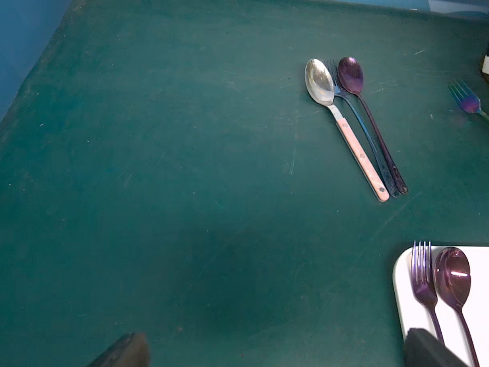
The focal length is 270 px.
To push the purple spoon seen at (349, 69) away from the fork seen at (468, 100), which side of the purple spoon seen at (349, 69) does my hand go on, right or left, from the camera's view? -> right
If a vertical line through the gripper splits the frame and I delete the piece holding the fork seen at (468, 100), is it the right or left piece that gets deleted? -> right
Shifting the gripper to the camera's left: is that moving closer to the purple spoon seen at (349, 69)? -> no
